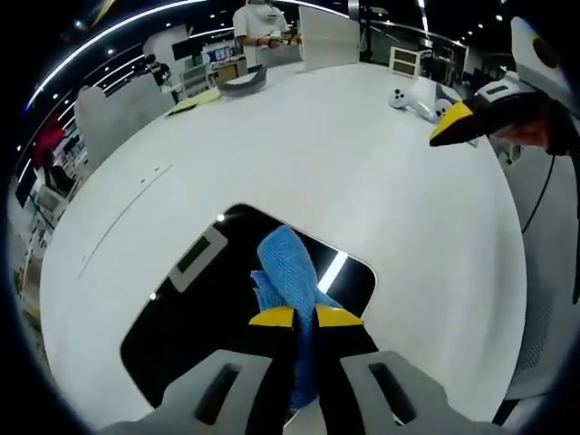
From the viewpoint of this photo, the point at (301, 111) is 13.6 inches away.
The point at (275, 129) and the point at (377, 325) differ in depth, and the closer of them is the point at (377, 325).
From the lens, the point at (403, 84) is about 22.0 inches away.
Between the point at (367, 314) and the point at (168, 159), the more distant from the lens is the point at (168, 159).
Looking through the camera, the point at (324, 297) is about 4.5 inches away.
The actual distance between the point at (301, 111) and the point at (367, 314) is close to 14.7 inches.
